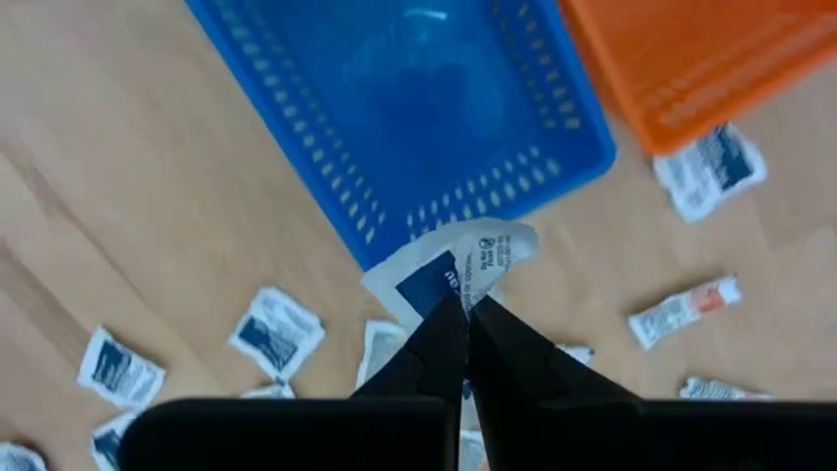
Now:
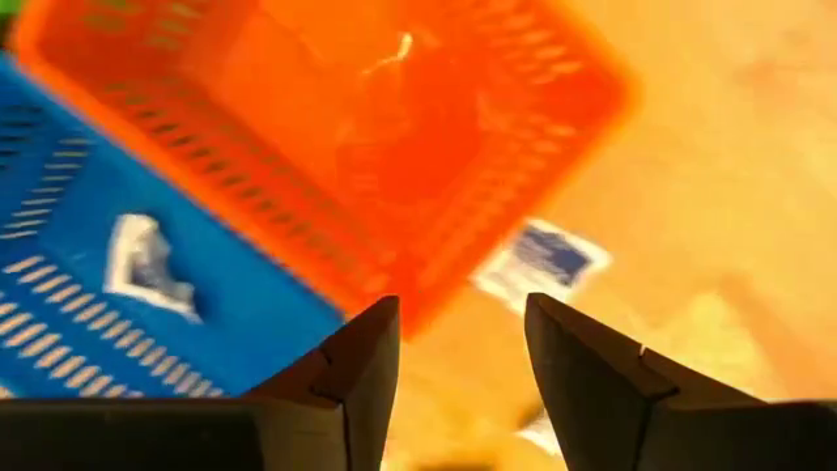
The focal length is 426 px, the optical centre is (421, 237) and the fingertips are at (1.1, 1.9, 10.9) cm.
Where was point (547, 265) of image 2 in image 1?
[719, 167]
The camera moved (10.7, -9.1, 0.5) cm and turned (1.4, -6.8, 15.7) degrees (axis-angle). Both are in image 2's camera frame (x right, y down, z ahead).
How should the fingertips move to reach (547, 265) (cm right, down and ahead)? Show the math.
Same point in image 1: (719, 167)
Lens distortion: small
Corrected for the turn = (719, 167) rotated by (-1.4, 6.8, -15.7) degrees = (766, 80)
Disparity in x = 766 - 547 = 219 px
Pixels from centre = 766 - 421 = 345 px
Depth = (focal length * move right - pixels from centre * move ahead) / disparity = (426 * 10.7 - 345 * 0.5) / 219 = (4558.2 - 172.5) / 219 = 4385.7 / 219 = 20.0 cm
Right of the camera = (x - centre x) * depth / focal length = (547 - 421) * 20.0 / 426 = 5.9 cm
Down from the camera = (y - centre y) * depth / focal length = (265 - 237) * 20.0 / 426 = 1.3 cm
Offset = (right, down, depth) - fingertips = (5.9, 1.3, 20.0) - (1.1, 1.9, 10.9) = (4.8, -0.6, 9.1) cm
Would closing now pinch that exact spot? no
